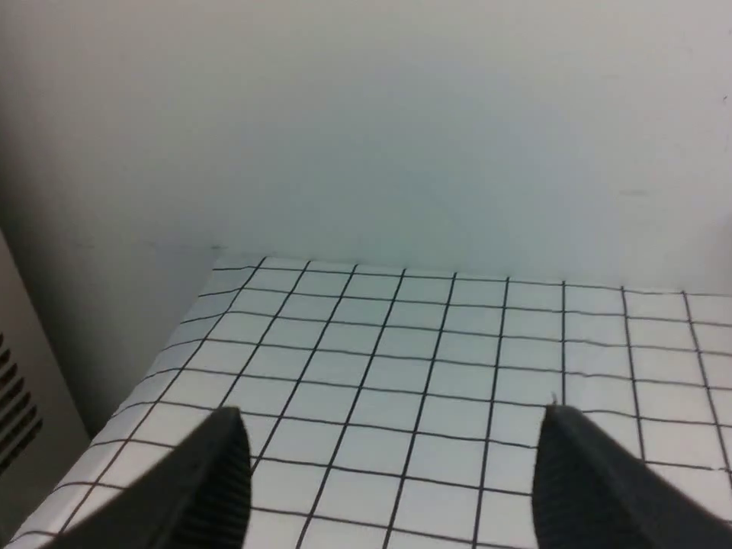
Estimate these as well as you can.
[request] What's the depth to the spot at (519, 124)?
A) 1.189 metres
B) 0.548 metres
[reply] B) 0.548 metres
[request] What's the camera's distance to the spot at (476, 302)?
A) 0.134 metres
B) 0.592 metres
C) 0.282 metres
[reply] B) 0.592 metres
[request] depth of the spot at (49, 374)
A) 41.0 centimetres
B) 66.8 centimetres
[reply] B) 66.8 centimetres
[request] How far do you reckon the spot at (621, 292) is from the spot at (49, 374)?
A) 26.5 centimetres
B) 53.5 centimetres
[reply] B) 53.5 centimetres
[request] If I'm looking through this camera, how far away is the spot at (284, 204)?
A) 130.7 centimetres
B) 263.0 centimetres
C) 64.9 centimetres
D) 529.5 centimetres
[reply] C) 64.9 centimetres
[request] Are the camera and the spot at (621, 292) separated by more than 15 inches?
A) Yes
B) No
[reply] A) Yes
